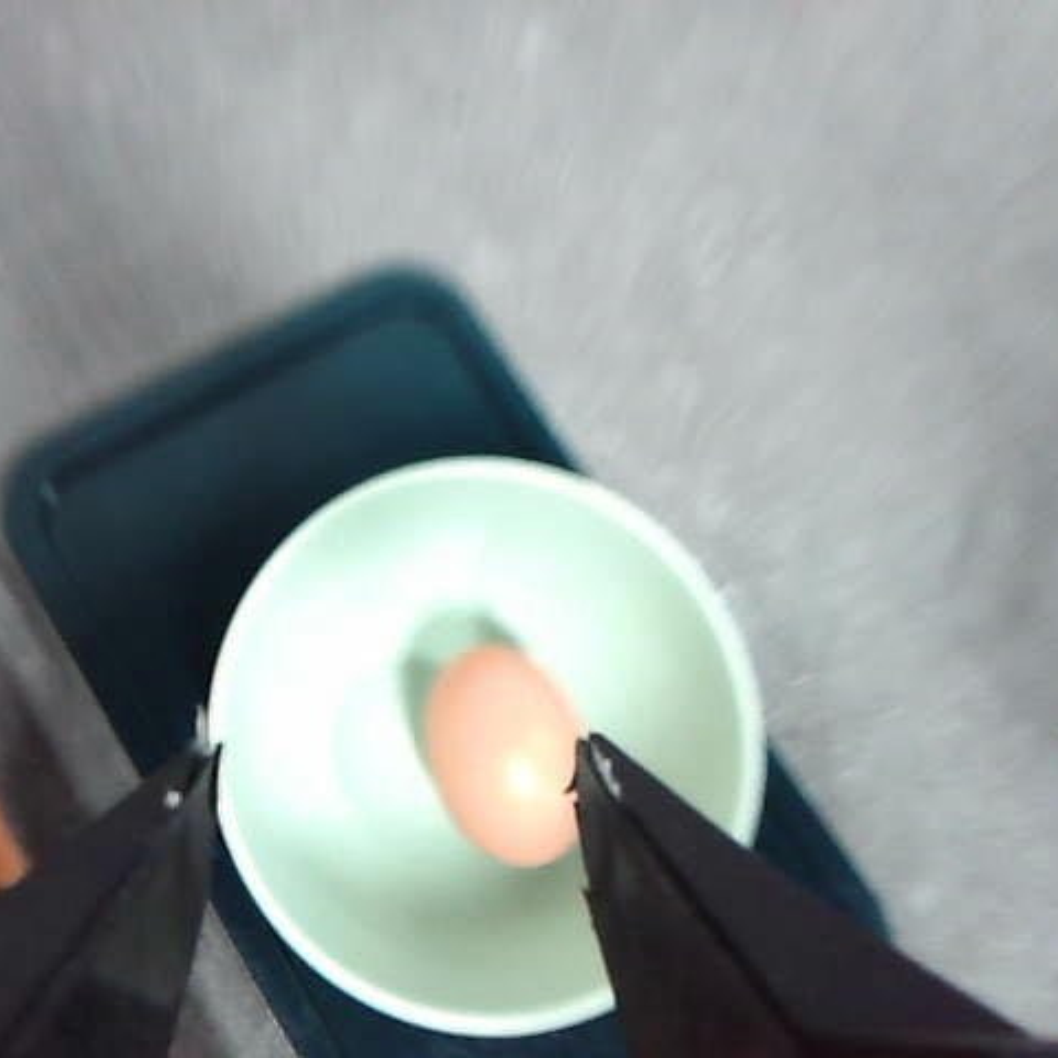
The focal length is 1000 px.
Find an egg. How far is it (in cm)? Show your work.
Location: (503, 728)
Edge pixels: (495, 857), (508, 646)
Size in the image = sqrt((508 - 495)**2 + (857 - 646)**2) = 211 px
Physical size ~ 6.0 cm
Depth = focal length * physical size / size in the image = 1000 * 6.0 / 211 = 28.4 cm
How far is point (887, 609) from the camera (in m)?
0.330
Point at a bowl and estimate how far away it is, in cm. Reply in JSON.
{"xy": [446, 556], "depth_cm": 29.4}
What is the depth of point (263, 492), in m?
0.315
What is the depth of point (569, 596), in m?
0.290
